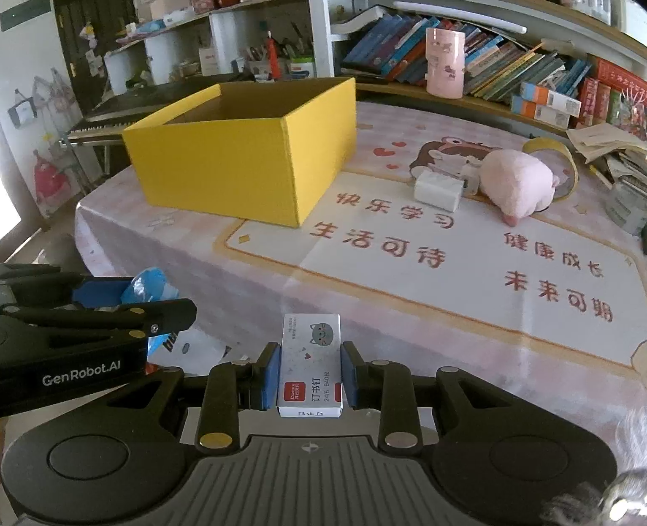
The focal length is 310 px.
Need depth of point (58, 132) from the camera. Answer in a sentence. Point (58, 132) is at a depth of 164.8 centimetres.
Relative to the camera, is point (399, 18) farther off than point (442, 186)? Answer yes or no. yes
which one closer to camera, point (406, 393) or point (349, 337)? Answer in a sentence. Between point (406, 393) and point (349, 337), the lens is nearest to point (406, 393).
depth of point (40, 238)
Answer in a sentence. Seen from the camera, point (40, 238) lies at a depth of 175.7 centimetres.
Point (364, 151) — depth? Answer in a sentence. From the lens, point (364, 151) is about 46.1 centimetres away.
